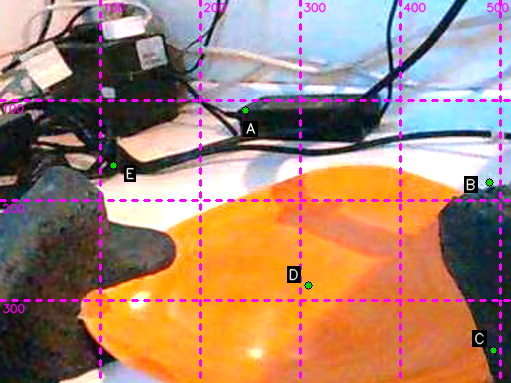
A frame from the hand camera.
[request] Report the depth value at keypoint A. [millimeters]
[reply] about 548 millimetres
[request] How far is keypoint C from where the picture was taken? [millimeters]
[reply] about 89 millimetres
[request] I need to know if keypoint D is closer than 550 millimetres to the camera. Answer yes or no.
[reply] yes
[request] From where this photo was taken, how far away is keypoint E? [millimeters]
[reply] about 507 millimetres
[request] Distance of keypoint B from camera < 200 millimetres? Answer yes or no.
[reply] no
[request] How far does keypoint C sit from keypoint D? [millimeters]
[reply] about 216 millimetres
